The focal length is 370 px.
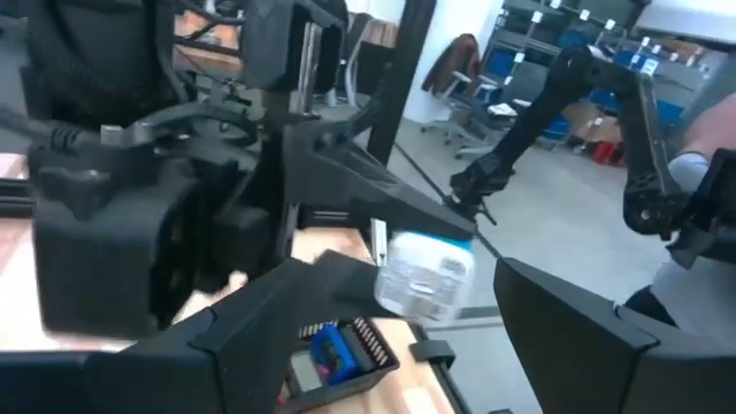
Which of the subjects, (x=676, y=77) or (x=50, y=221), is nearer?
(x=50, y=221)

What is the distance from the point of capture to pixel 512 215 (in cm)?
348.4

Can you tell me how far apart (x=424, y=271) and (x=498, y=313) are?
2.22 m

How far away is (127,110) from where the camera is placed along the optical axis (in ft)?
0.54

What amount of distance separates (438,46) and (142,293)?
5.10 m

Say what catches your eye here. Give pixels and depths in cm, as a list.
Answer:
- plug block (426, 276): 14.9 cm

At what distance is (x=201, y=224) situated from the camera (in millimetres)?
156

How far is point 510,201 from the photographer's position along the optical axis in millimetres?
3763

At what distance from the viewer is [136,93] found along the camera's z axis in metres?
0.17

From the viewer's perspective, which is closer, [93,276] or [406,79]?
[93,276]

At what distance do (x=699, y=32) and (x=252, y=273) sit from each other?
6608 millimetres

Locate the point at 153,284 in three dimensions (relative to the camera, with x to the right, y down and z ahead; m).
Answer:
(-0.071, 0.024, 0.122)

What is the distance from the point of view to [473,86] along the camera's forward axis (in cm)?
488.3

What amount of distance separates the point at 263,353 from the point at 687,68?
21.366 ft

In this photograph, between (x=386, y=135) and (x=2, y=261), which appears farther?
(x=386, y=135)

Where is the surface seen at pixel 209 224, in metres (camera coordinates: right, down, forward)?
(-0.069, 0.006, 0.159)

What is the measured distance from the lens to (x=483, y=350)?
188.8cm

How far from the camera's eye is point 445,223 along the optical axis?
0.16 meters
